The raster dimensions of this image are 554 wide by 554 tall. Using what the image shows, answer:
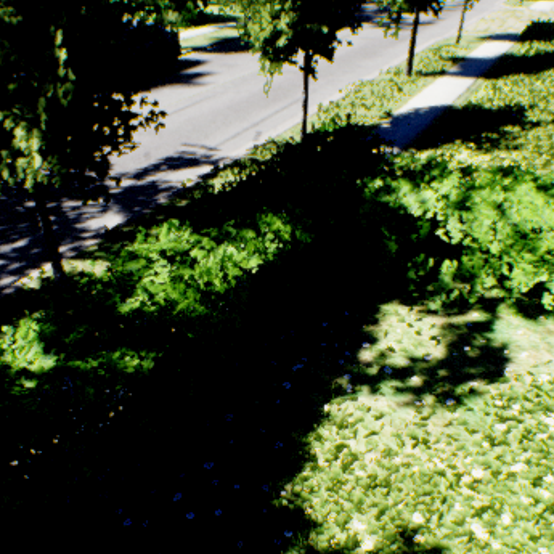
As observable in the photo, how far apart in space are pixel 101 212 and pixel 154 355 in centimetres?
669

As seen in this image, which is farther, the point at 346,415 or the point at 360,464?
the point at 346,415

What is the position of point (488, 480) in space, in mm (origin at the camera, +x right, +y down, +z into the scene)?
(1797, 1753, 4311)

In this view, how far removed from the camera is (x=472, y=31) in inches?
1078

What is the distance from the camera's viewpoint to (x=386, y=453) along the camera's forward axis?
468cm

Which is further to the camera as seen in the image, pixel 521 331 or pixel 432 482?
pixel 521 331

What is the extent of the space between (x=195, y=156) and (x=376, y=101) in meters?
6.49

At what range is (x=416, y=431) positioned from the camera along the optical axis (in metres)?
4.86

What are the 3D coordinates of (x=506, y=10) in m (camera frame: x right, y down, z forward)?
(13.79, -15.84, 34.03)

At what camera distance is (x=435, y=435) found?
15.9 ft

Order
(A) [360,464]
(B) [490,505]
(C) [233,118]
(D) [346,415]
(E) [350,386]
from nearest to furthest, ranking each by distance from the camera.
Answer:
(B) [490,505] < (A) [360,464] < (D) [346,415] < (E) [350,386] < (C) [233,118]

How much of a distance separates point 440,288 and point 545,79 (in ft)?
47.4

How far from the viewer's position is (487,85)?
58.1 feet

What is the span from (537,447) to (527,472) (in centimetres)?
34

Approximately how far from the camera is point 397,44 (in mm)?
24931

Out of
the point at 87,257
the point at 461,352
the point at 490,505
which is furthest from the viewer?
the point at 87,257

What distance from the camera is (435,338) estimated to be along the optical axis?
618 cm

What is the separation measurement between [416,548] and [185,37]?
2707 centimetres

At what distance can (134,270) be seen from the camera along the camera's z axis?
473cm

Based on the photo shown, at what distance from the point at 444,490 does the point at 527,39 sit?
25526mm

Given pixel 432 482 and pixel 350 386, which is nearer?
pixel 432 482

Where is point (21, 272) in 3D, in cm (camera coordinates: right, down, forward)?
(-408, -4, 802)

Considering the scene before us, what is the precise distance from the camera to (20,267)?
26.7ft
